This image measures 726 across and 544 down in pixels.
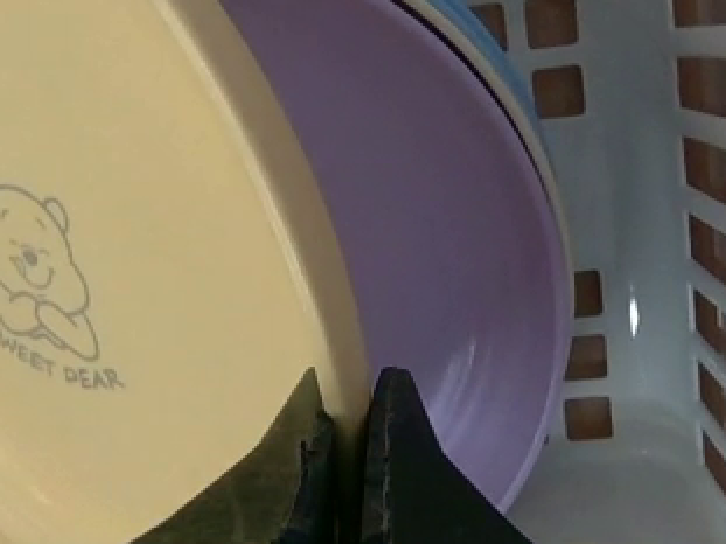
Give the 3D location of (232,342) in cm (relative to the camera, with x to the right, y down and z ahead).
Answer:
(-2.2, 1.2, 15.7)

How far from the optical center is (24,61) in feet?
0.531

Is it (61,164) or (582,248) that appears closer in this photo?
(61,164)

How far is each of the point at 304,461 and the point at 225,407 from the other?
0.217 ft

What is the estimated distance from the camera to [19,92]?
166 mm

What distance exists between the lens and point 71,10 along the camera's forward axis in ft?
0.488

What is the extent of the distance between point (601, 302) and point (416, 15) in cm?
13.1

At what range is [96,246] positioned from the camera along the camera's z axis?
0.560 ft

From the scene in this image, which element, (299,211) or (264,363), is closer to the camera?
(299,211)

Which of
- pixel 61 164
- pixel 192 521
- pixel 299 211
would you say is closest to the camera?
pixel 192 521

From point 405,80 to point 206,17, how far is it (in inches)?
3.95

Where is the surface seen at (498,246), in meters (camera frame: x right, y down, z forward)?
(0.032, -0.006, 0.218)

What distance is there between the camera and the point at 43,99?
0.163 m

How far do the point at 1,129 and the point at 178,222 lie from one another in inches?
1.77

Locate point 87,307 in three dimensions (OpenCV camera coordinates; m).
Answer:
(-0.053, 0.007, 0.179)

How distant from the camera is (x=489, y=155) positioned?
0.698 ft

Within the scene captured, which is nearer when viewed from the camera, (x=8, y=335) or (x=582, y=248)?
(x=8, y=335)

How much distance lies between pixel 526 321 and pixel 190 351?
89 millimetres

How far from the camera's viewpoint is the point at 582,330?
0.995 feet

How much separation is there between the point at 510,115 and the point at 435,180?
0.023m

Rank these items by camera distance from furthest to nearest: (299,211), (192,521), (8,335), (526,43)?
1. (526,43)
2. (8,335)
3. (299,211)
4. (192,521)

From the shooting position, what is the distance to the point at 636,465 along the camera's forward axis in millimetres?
304

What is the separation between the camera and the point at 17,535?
0.213 meters
